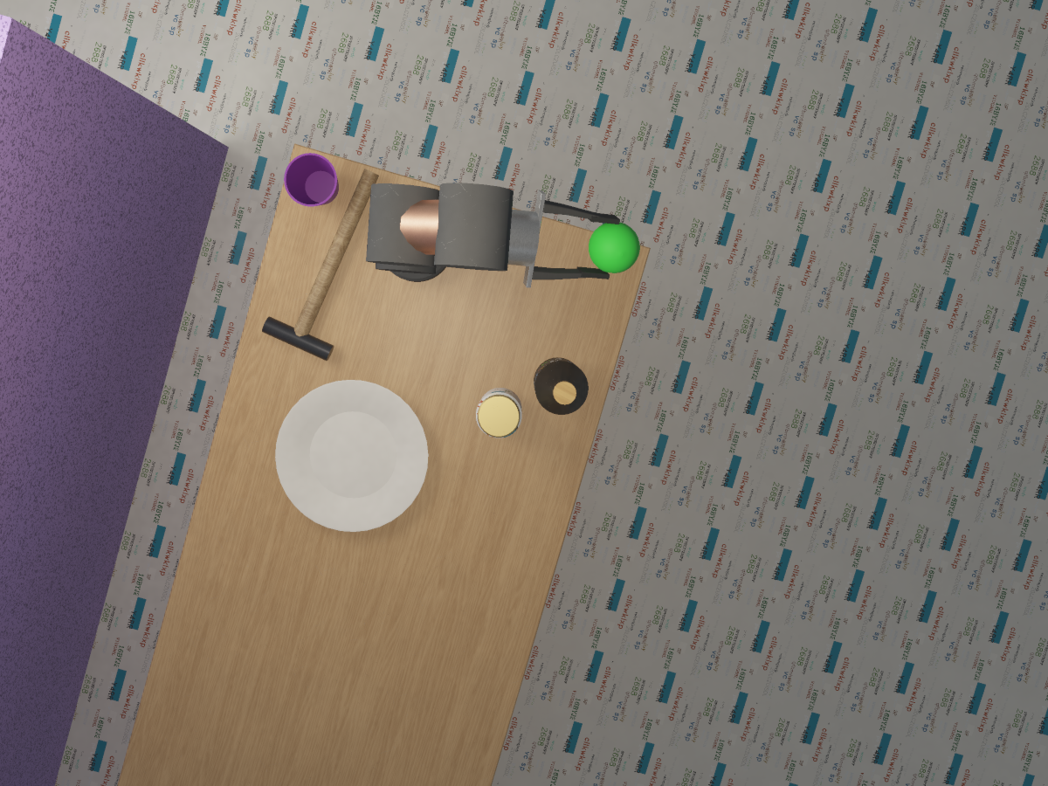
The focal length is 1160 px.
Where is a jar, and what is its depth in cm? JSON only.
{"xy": [499, 412], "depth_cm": 169.3}
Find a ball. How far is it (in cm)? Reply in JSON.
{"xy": [614, 247], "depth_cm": 147.6}
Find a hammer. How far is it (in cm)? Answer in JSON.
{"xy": [324, 279], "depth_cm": 179.8}
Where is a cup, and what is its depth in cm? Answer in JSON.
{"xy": [311, 180], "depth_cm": 181.0}
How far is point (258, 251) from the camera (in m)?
2.431
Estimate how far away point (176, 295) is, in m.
2.356
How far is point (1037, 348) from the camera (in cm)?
244.8
